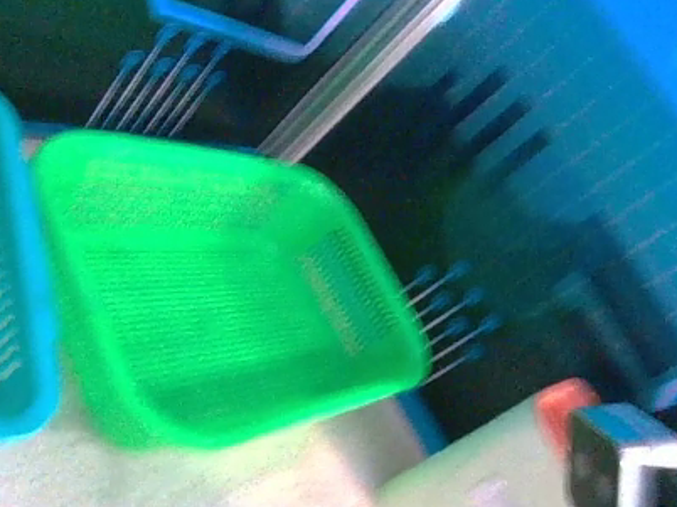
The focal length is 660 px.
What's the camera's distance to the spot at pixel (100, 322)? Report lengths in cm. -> approx. 41.0 cm
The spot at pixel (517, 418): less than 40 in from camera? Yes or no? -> yes
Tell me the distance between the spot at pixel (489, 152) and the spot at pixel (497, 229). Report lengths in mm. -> approx. 88 mm
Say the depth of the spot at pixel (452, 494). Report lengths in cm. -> approx. 57.7 cm
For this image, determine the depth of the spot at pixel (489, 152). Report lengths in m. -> approx. 0.754 m
